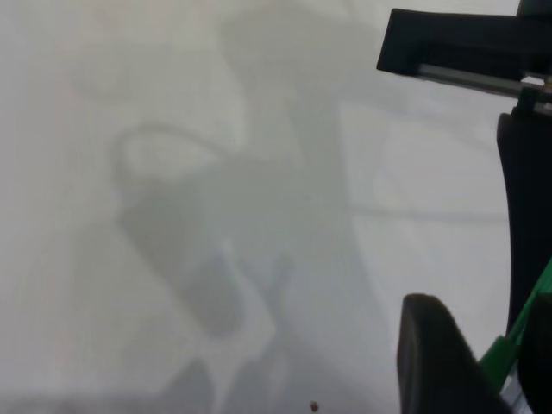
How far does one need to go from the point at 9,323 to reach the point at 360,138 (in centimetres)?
21.9

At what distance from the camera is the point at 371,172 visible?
32.7cm

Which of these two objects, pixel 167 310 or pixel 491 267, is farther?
pixel 491 267

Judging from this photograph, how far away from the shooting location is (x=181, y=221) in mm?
261

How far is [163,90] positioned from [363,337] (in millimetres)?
170

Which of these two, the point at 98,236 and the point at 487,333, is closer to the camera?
the point at 98,236

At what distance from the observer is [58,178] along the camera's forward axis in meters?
0.24

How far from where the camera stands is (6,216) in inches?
9.01

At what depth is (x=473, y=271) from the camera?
1.085 feet

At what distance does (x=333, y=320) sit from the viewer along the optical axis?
275 millimetres

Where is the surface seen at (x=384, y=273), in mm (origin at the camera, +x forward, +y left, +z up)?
(301, -58, -35)

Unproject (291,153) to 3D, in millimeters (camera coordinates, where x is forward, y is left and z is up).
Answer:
(306, -5, 35)

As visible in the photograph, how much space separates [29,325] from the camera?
0.22m

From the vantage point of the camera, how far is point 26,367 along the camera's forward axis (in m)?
0.21

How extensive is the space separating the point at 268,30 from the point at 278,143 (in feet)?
0.27

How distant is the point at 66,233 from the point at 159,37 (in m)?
0.13
